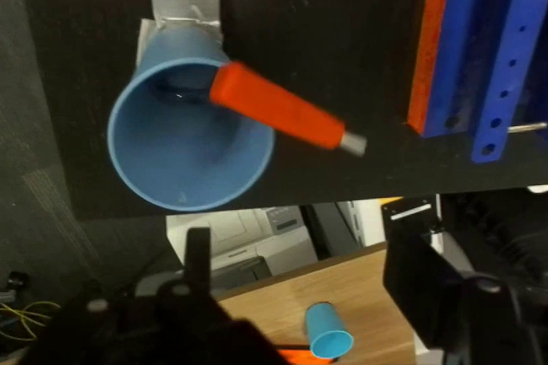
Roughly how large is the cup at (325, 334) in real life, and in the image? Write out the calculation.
True size ≈ 10.9 cm
Edge pixels: (309, 307), (339, 356)
Size in the image = √((339 - 309)² + (356 - 307)²) = 57 px
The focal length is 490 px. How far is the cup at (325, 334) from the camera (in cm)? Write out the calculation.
Depth = focal length · true size / size in the image = 490 · 10.9 / 57 = 93.7 cm
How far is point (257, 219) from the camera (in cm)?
149.4
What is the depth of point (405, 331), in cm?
106.9
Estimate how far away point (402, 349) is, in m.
1.109
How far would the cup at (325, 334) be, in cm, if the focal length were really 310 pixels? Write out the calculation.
Depth = focal length · true size / size in the image = 310 · 10.9 / 57 = 59.3 cm
